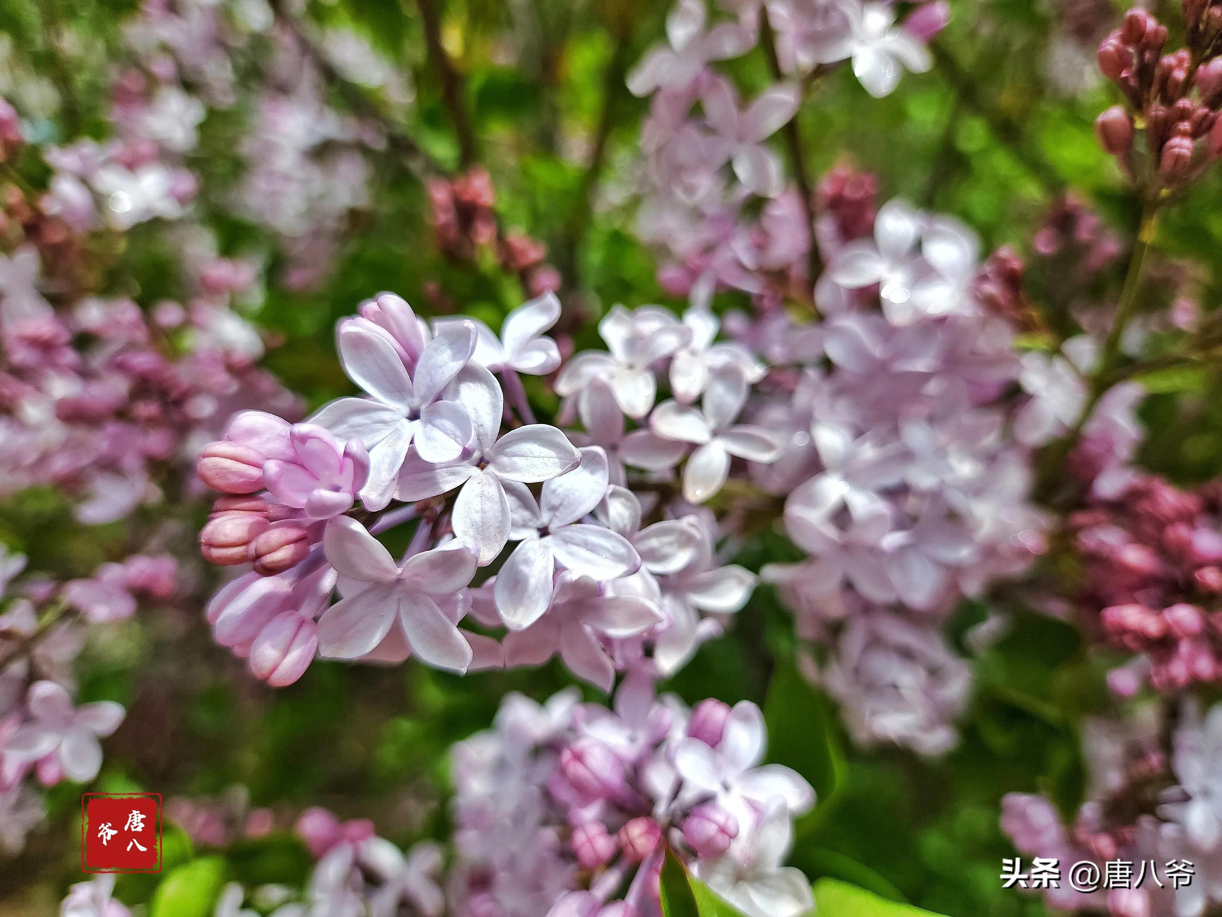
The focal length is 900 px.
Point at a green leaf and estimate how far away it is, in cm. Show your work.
Pixel: (803, 730)
Endpoints: (777, 661), (830, 797)
Size in pixels = √((830 − 777)² + (797 − 661)²) = 146 px
Physical size ≈ 1.9 cm
Distance = focal length × physical size / size in pixels = 900 × 1.9 / 146 = 11.7 cm
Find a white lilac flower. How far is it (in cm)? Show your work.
Pixel: (485, 465)
Endpoints: (459, 536), (500, 389)
Size in pixels = √((500 − 459)² + (536 − 389)²) = 153 px
Physical size ≈ 1.3 cm
Distance = focal length × physical size / size in pixels = 900 × 1.3 / 153 = 7.6 cm
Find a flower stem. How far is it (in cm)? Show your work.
Pixel: (795, 156)
Endpoints: (765, 6), (819, 317)
Size in pixels = √((819 − 765)² + (317 − 6)²) = 316 px
Physical size ≈ 4.3 cm
Distance = focal length × physical size / size in pixels = 900 × 4.3 / 316 = 12.2 cm
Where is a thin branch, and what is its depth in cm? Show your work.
Pixel: (1105, 357)
Endpoints: (1046, 494), (1156, 213)
Size in pixels = √((1156 − 1046)² + (494 − 213)²) = 302 px
Physical size ≈ 3.8 cm
Distance = focal length × physical size / size in pixels = 900 × 3.8 / 302 = 11.3 cm
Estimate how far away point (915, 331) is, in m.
0.11
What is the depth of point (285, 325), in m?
0.15
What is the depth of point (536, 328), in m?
0.09
